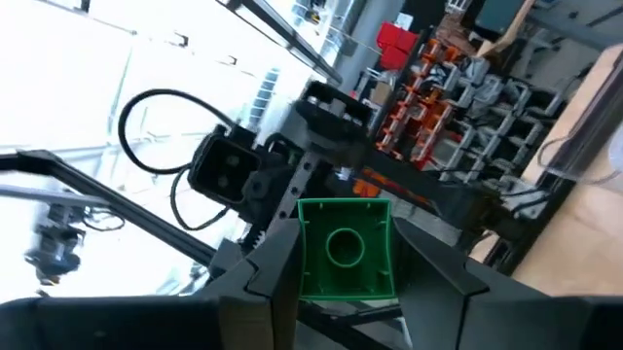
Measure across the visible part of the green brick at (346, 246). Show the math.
True span ~ 3.2 cm
Edges: (345, 199), (348, 301)
Apparent span = sqrt((348 - 345)**2 + (301 - 199)**2) = 102 px
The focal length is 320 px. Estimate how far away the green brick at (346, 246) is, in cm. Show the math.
Depth = focal length * true span / apparent span = 320 * 3.2 / 102 = 10.0 cm
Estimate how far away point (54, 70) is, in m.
1.925
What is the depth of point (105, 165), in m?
2.714
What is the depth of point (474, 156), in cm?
200.5
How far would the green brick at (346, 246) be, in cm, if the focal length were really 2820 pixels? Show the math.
Depth = focal length * true span / apparent span = 2820 * 3.2 / 102 = 88.5 cm
